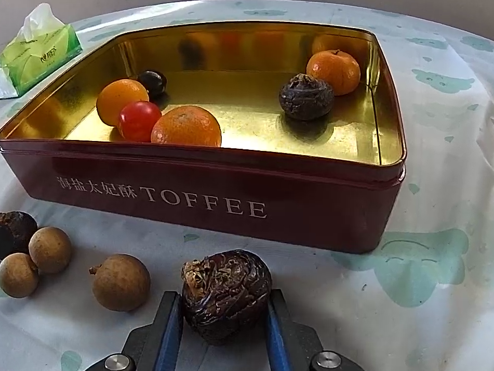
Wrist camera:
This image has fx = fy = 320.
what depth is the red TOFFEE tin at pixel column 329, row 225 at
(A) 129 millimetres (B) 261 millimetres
A
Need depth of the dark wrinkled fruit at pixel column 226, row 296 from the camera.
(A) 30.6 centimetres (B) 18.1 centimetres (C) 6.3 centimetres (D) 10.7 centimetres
D
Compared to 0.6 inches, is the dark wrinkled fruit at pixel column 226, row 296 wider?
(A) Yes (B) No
A
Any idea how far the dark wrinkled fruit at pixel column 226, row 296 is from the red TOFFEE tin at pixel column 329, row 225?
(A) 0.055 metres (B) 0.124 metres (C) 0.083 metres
A
